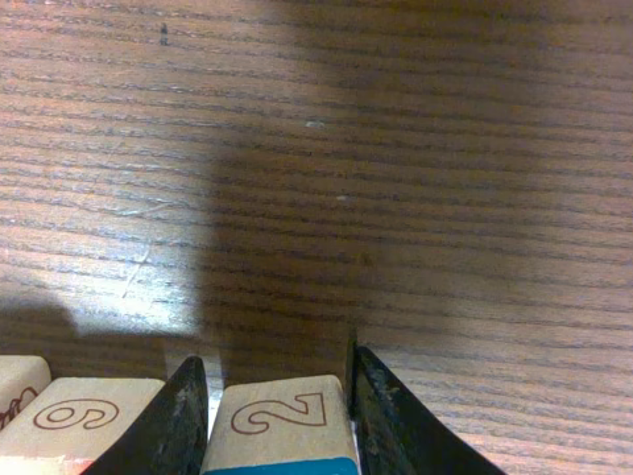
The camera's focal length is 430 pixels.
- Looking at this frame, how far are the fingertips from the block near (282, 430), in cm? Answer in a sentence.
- The block near (282, 430) is located 1.2 cm from the end effector's fingertips.
